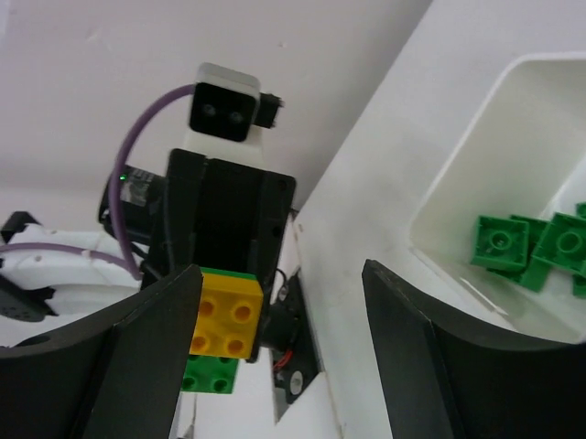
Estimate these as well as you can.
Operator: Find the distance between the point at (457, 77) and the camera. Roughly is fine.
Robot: 42 centimeters
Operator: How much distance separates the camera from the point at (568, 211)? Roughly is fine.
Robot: 25 centimeters
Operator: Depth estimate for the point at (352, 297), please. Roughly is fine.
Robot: 45 centimeters
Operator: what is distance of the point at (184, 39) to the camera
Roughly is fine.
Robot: 59 centimeters
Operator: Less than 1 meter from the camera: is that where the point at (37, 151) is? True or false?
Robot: True
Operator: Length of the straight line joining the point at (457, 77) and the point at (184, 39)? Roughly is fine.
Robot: 43 centimeters
